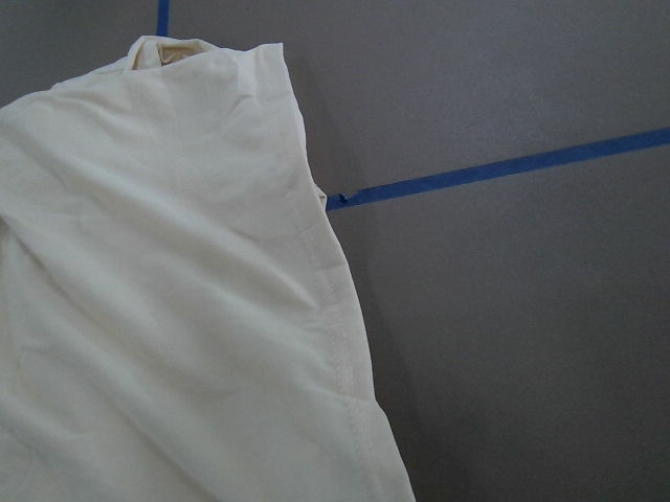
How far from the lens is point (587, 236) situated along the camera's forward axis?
0.848 feet

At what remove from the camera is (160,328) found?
276 millimetres

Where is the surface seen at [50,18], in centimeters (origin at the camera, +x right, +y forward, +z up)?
(-25.9, 43.6, 21.0)

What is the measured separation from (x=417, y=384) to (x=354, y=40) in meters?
0.243

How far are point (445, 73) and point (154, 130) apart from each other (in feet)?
0.665

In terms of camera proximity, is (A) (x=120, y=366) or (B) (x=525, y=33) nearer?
(A) (x=120, y=366)

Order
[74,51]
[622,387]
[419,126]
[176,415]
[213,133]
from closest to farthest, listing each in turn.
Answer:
1. [622,387]
2. [176,415]
3. [419,126]
4. [213,133]
5. [74,51]

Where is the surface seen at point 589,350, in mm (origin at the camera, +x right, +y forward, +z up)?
(125, 238, -50)

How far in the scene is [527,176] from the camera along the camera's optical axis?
0.279 meters

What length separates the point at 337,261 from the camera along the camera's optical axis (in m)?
0.274

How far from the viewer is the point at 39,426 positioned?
0.265 m

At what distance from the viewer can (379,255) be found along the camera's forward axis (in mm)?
282

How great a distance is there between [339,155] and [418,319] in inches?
4.77

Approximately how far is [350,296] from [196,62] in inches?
8.23

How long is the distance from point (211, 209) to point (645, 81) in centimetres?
27.3

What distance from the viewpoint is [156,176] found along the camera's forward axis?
323 millimetres

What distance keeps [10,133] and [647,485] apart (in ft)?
1.423

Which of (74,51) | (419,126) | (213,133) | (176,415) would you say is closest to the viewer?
(176,415)

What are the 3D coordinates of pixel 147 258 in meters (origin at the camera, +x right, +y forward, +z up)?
(-0.117, 0.299, -0.006)

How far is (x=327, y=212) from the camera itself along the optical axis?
30.3 cm

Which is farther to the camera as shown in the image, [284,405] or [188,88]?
[188,88]

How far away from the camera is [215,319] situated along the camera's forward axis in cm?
27.2

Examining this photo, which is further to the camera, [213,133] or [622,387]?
[213,133]
